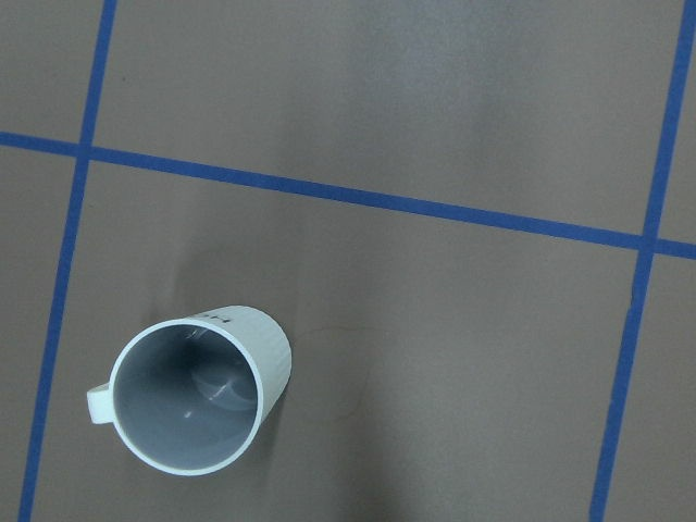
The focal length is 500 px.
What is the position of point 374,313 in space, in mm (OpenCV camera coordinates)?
(18, 38, 351)

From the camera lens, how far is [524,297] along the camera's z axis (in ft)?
1.124

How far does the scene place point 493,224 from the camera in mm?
343

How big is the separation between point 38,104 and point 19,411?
0.228m

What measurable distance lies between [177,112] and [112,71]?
5.8 cm

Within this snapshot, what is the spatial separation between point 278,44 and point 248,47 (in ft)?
0.072

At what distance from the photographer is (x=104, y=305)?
0.366m

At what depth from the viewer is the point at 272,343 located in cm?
31.4

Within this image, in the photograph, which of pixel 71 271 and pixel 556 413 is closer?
pixel 556 413

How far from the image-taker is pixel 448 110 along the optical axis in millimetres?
344

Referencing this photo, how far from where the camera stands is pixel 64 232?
368 millimetres

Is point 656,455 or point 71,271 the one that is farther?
point 71,271

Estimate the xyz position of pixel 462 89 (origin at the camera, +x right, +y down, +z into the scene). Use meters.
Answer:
(0.077, -0.116, 0.343)

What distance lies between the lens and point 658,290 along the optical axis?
335mm

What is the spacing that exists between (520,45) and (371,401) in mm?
265

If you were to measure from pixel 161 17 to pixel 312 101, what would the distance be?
0.412 feet

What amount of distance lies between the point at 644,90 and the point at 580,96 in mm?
42

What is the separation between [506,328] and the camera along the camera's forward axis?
0.344 m

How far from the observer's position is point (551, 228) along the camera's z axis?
0.340 m

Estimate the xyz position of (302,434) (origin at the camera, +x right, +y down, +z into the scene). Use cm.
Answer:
(-3.3, 12.4, 35.7)
